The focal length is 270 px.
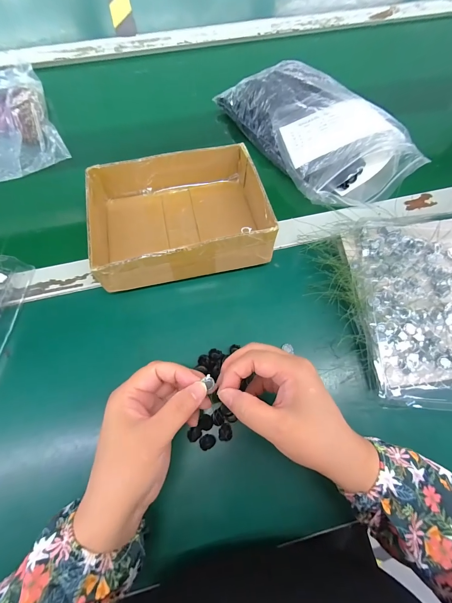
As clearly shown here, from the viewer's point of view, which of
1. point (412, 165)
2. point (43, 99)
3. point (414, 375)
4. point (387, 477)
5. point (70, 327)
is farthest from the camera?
point (43, 99)

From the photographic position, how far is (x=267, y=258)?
13.00 inches

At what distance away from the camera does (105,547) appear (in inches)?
7.28

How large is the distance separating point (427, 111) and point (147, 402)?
3.585 feet

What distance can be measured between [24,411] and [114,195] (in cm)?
28.8

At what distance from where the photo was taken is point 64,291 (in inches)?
13.22

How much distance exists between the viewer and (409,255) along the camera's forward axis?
0.329m

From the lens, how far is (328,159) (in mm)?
368

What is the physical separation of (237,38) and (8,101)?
422 millimetres

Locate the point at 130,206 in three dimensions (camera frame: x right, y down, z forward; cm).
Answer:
(-13.4, -13.3, 38.3)

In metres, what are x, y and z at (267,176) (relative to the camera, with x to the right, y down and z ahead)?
(0.066, -0.199, 0.435)

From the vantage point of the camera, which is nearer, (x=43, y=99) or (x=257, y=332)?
(x=257, y=332)

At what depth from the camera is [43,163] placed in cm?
41.0

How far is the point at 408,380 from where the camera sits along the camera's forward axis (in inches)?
10.87

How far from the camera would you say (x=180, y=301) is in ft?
1.110

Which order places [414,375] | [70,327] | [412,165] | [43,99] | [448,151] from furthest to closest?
[448,151] > [43,99] > [412,165] > [70,327] > [414,375]

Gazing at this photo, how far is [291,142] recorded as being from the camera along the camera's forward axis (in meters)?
0.396

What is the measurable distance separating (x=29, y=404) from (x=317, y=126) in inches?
19.83

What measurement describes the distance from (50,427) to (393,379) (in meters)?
0.357

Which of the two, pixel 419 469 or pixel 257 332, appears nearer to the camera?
pixel 419 469

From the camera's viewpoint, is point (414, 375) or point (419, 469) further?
point (414, 375)

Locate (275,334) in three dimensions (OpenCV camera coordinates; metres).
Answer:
(0.060, 0.040, 0.330)

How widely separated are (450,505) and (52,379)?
38.1 cm
